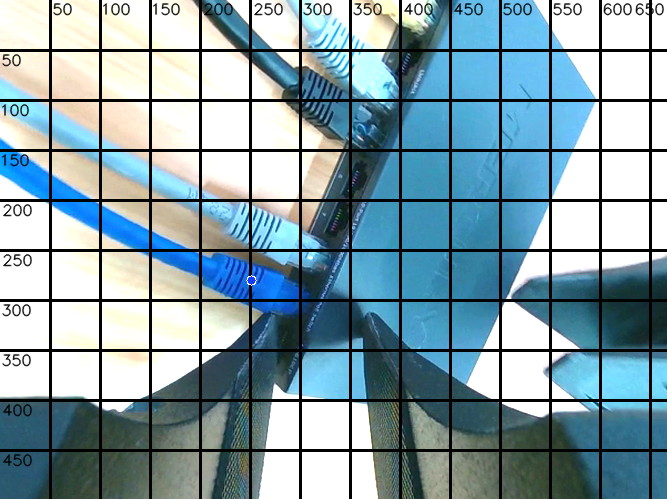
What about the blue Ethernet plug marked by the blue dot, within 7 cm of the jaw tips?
Yes
